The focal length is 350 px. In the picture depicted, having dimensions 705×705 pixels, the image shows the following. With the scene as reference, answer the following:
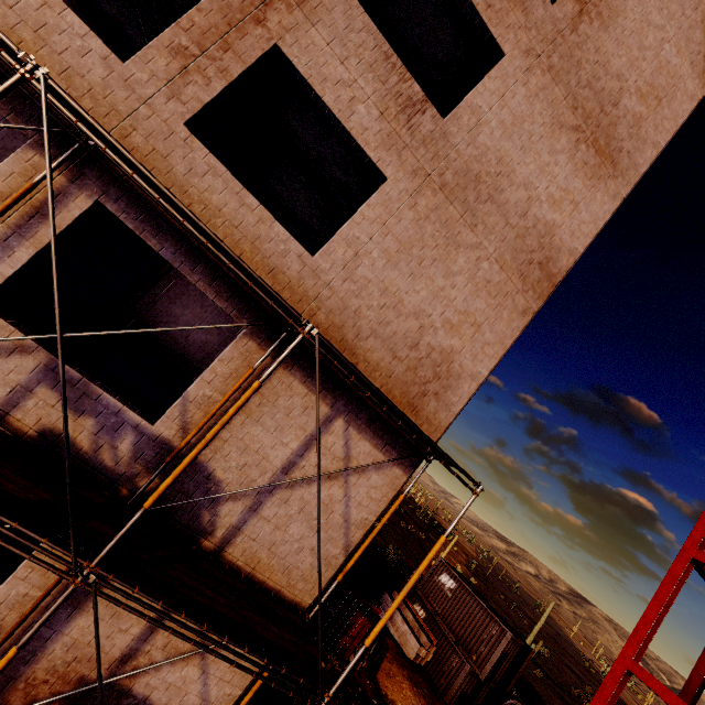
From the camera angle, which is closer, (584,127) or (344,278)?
(344,278)

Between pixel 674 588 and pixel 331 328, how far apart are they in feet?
46.6

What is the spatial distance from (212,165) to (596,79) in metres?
9.20

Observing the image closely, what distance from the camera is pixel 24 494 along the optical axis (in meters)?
4.42

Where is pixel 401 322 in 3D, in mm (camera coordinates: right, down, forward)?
(1003, -620, 7211)

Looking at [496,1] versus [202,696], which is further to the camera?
[496,1]

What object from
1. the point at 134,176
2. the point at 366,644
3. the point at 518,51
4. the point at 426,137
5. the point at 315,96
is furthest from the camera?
the point at 518,51

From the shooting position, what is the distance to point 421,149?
7078mm

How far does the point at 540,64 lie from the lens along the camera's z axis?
25.8 feet

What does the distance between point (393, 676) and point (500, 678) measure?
19.9 ft

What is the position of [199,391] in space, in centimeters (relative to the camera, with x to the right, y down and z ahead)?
(-263, 67, 607)

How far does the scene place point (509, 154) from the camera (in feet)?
25.5

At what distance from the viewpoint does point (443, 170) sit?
7270mm

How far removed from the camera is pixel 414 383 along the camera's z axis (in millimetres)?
7414

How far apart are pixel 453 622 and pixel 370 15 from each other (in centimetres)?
2719

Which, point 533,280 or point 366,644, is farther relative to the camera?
point 533,280

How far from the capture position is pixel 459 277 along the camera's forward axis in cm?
758

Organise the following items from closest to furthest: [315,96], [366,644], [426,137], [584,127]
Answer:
1. [366,644]
2. [315,96]
3. [426,137]
4. [584,127]

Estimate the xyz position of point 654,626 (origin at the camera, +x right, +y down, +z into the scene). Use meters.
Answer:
(9.50, 8.60, 11.08)

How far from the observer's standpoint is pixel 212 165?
5875 mm

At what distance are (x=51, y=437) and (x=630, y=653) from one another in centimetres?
1626

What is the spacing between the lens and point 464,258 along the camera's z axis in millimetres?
7586

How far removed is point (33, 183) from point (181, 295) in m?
12.3
